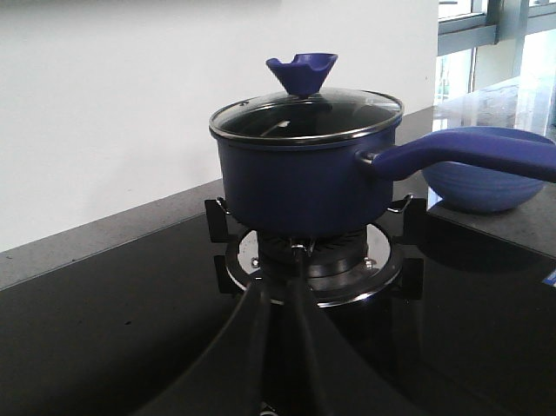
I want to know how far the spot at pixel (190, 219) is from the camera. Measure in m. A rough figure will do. approximately 0.53 m
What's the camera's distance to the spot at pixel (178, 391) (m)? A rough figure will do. approximately 0.06 m
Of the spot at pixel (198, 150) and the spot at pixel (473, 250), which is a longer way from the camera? the spot at pixel (198, 150)
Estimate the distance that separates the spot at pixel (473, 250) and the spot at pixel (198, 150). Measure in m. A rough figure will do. approximately 0.39 m
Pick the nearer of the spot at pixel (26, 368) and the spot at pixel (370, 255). the spot at pixel (26, 368)
